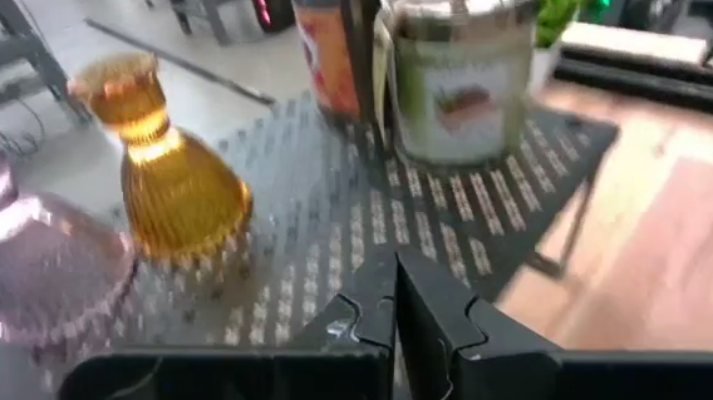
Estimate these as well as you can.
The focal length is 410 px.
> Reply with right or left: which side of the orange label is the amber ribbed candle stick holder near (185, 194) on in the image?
left
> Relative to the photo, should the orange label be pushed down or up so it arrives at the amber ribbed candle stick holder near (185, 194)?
down
